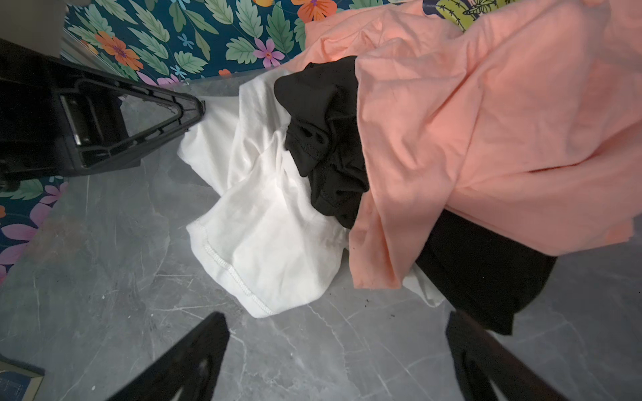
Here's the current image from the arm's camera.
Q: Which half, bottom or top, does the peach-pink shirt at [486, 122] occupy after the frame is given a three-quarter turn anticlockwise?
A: Bottom.
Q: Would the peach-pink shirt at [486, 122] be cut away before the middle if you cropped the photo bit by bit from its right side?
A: Yes.
